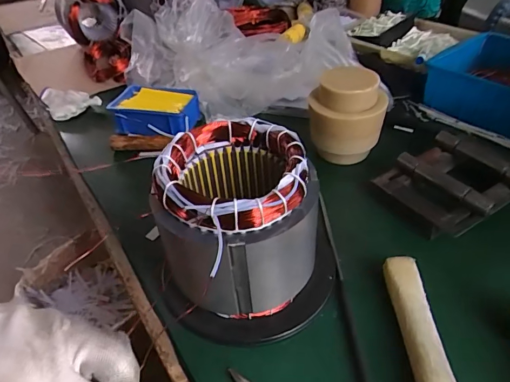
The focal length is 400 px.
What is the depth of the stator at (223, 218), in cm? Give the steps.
Edges: (237, 119), (235, 318)
Actual size ≈ 19.9 cm
Size in pixels = √((237 - 235)² + (318 - 119)²) = 199 px
Distance = focal length · actual size / size in pixels = 400 · 19.9 / 199 = 40.0 cm
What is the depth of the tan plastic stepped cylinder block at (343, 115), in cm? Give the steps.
Edges: (348, 66), (348, 165)
Actual size ≈ 15.2 cm
Size in pixels = 165 - 66 = 99 px
Distance = focal length · actual size / size in pixels = 400 · 15.2 / 99 = 61.4 cm
